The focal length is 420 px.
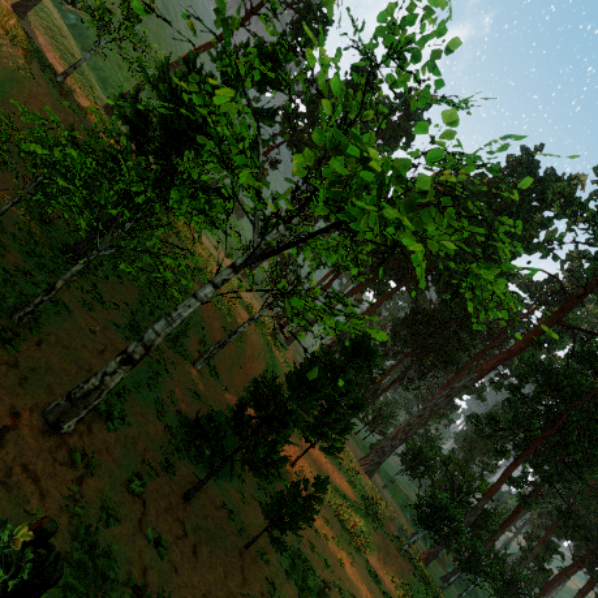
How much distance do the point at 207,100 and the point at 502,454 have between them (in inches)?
1330

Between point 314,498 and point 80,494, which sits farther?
point 314,498

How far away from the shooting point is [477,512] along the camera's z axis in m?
33.2

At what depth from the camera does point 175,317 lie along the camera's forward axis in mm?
10762

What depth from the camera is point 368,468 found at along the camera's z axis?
36.7 metres

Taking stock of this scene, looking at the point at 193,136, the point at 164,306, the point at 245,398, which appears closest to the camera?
the point at 245,398

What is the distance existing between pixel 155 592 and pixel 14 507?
3.96 metres

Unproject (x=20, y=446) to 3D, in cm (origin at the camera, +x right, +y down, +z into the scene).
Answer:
(-599, 319, 912)

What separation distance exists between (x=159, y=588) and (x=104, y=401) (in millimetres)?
5462

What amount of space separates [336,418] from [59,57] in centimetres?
3264

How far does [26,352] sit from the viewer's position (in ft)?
38.6

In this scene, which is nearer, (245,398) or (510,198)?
(245,398)

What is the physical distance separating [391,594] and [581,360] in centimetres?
2915

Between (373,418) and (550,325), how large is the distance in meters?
24.5

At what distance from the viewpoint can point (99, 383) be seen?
34.7 ft

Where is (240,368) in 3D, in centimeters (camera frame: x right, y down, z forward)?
(-425, 513, 3069)

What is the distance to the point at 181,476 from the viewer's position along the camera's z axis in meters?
14.5

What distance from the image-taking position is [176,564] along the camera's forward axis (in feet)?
36.2

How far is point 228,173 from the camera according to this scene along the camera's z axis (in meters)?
8.67

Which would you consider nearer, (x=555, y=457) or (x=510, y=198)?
(x=555, y=457)

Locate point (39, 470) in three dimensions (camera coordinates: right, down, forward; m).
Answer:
(-5.62, 3.76, 9.16)

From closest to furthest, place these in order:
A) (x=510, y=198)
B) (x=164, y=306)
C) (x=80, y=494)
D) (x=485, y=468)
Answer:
(x=80, y=494) < (x=164, y=306) < (x=485, y=468) < (x=510, y=198)

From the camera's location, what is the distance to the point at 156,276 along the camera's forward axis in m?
11.6
